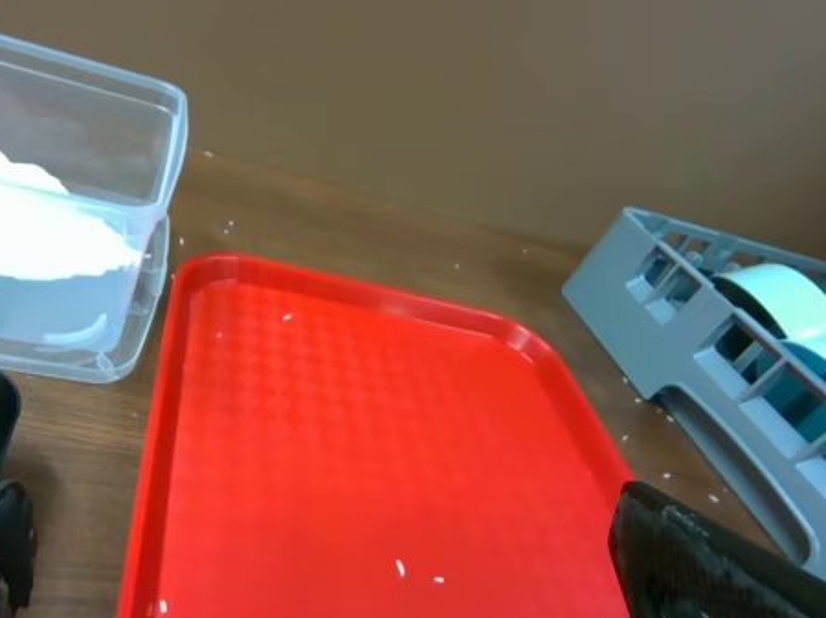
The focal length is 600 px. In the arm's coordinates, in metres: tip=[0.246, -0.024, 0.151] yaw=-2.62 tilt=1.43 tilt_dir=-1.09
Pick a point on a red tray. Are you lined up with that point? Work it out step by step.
Red tray: at (386, 472)
Where the gripper would land if lowered vertically: below the picture
Gap right in the picture: about 0.090 m
Gap up in the picture: about 0.161 m
Picture right, in the arm's axes = (cos(yaw), sin(yaw)) = (cos(-2.62), sin(-2.62)) = (-0.867, -0.498)
Picture up, in the arm's axes = (-sin(yaw), cos(yaw)) = (0.498, -0.867)
Move = gap right * picture right + gap up * picture up = 0.090 * (-0.867, -0.498) + 0.161 * (0.498, -0.867) = (0.002, -0.184) m
Goal = tip + move = (0.246, -0.024) + (0.002, -0.184) = (0.248, -0.208) m
Distance to move = sqrt(0.002^2 + (-0.184)^2) = 0.184 m
Lined up (within 0.02 m)? 0.184 >= 0.02, so no
